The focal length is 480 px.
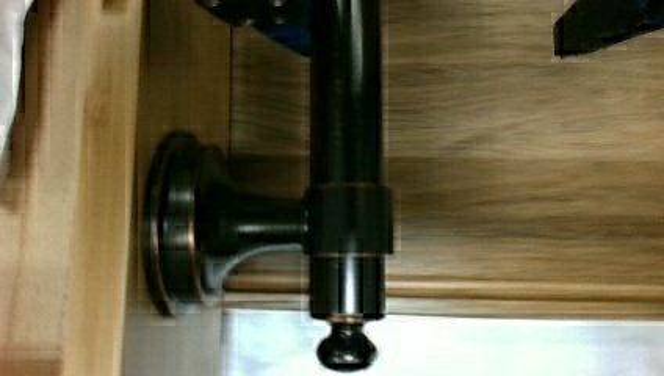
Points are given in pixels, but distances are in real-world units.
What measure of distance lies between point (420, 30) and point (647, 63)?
0.099 meters

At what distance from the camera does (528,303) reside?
7.93 inches

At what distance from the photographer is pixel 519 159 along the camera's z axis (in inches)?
8.08

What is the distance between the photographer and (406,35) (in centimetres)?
21.2

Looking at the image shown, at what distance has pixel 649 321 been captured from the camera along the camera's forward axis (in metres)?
0.205

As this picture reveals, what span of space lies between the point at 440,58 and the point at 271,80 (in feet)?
0.243

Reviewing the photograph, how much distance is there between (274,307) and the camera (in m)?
0.201

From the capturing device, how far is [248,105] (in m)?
0.208

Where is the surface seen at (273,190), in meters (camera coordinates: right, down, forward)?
(-0.028, 0.003, 0.204)

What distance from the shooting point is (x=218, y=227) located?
129 mm

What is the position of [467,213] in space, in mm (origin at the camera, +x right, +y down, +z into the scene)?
(54, 13, 203)

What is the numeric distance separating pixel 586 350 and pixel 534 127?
0.097m

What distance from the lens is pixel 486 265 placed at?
0.660ft

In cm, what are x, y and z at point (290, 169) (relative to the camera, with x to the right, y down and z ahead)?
(-2.1, -0.5, 20.4)

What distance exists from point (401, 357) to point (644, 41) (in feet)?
0.568

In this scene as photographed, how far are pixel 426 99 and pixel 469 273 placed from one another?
0.248 ft

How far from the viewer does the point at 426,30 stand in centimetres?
21.2

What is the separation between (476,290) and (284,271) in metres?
0.080
